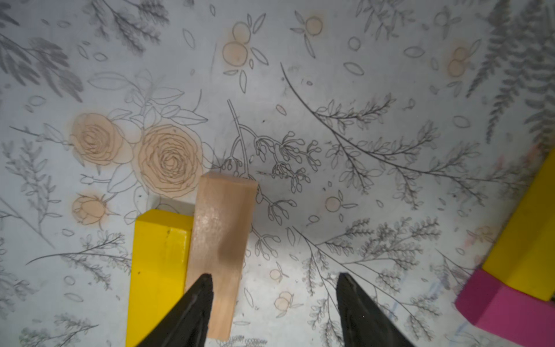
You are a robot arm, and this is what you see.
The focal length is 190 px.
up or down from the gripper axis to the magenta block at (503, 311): down
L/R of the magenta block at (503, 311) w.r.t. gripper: right
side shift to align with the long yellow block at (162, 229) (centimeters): left 5.9
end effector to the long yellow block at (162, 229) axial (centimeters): 1.5
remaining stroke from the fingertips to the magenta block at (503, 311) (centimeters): 0.6
